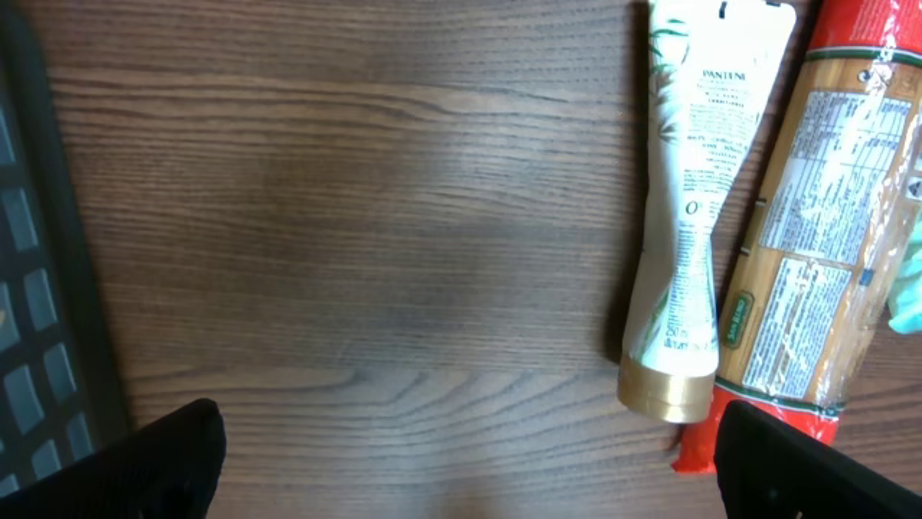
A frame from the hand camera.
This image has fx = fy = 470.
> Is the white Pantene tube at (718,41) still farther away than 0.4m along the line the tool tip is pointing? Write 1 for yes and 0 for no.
0
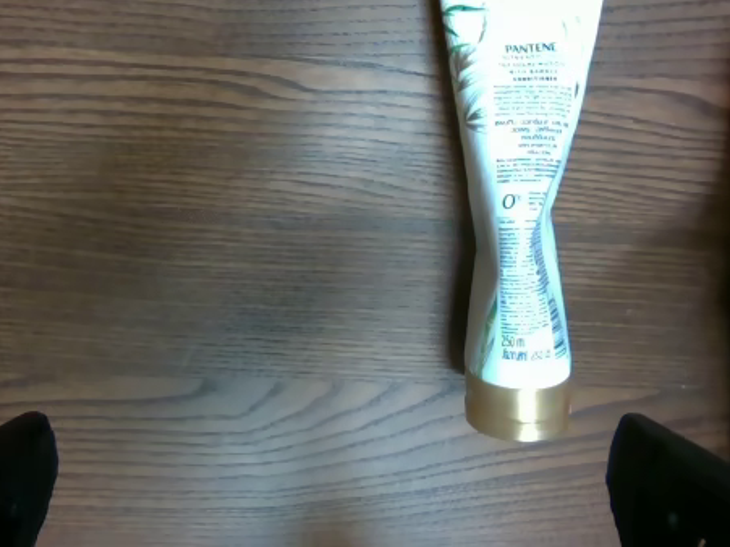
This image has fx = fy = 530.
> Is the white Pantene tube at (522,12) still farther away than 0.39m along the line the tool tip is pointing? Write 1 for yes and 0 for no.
0
